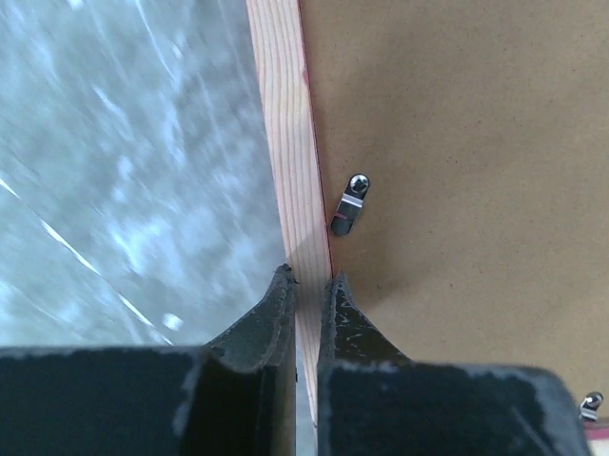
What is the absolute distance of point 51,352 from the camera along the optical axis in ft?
0.117

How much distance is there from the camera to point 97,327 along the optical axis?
0.180 m

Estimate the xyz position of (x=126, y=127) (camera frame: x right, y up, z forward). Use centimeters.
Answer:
(-6.3, 3.6, 15.1)

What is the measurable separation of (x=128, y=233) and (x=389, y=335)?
0.111 meters

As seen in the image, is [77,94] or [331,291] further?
[77,94]

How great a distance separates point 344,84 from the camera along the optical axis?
133mm

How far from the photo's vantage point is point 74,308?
177 millimetres

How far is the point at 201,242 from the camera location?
163 millimetres

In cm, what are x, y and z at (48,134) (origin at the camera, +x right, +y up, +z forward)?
(-9.2, 3.4, 15.4)

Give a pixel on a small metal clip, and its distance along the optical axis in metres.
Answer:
(351, 201), 0.145 metres

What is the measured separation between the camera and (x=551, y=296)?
15.2 centimetres

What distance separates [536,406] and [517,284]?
0.137 metres

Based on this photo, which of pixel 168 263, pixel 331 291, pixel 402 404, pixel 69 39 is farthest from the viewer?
pixel 168 263

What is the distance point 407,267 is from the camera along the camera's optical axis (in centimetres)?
15.3

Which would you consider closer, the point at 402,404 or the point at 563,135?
the point at 402,404

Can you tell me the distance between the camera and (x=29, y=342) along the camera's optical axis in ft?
0.606

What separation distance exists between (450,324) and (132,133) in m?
0.140

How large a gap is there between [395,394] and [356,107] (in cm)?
11.7
